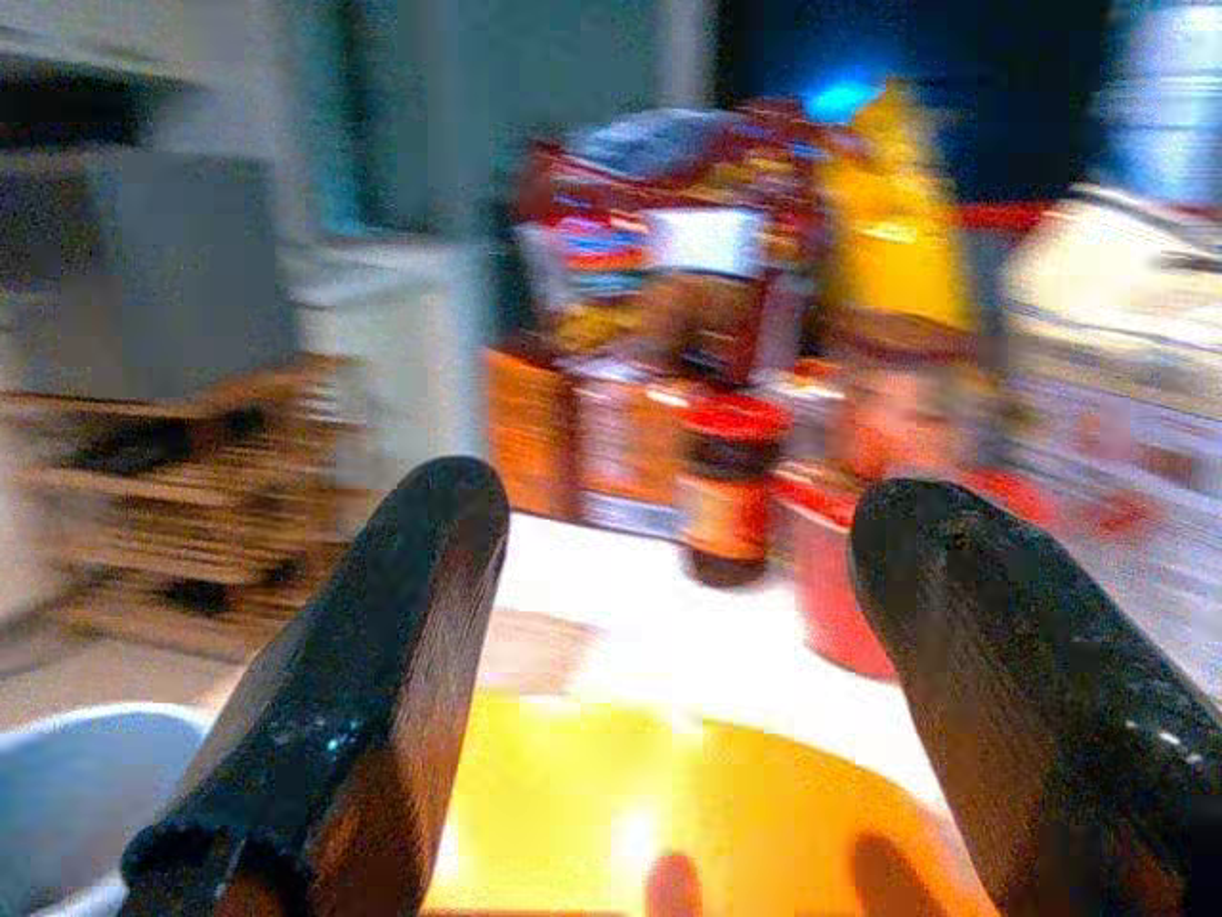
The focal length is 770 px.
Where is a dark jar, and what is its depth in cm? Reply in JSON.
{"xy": [736, 430], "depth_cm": 41.9}
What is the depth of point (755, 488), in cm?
42.8
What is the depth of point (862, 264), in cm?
42.6
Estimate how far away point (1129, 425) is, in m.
0.34
